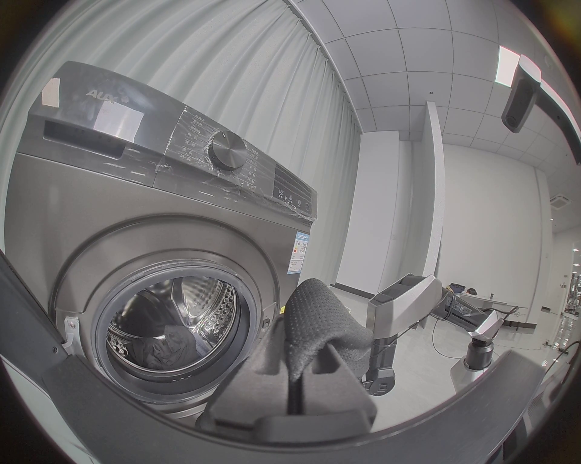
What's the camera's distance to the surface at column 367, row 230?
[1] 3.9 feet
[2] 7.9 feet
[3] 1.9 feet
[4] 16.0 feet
[2]

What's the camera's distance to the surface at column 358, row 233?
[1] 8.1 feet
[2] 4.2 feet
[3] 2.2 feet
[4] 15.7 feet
[1]

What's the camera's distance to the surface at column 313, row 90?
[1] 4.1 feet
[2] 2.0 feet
[1]

